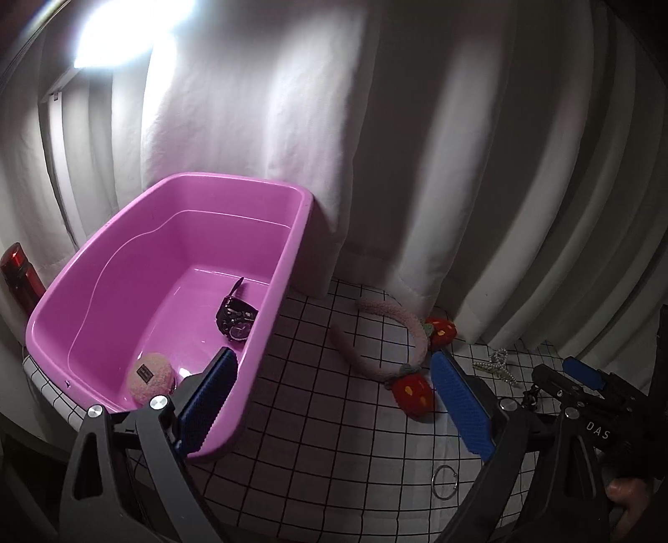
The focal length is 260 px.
In this photo, does the fluffy beige puff at 150,376 lie less than 37 centimetres from the point the shot was taken from?
A. Yes B. No
=> A. Yes
Tell me how far into the scene the black watch at 236,320 sits, measured from the camera.
A. 32.9 centimetres B. 54.8 centimetres C. 19.7 centimetres
=> A. 32.9 centimetres
Estimate depth: the pink strawberry headband at 415,331.
A. 82.5 centimetres B. 21.2 centimetres C. 41.8 centimetres D. 162.7 centimetres
=> C. 41.8 centimetres
Depth estimate for pixel 178,145, please.
A. 30.5 centimetres B. 46.6 centimetres
=> A. 30.5 centimetres
Distance of the pink tub at 288,251 from the lens?
A. 38.7 centimetres B. 15.3 centimetres C. 24.3 centimetres D. 9.6 centimetres
=> C. 24.3 centimetres
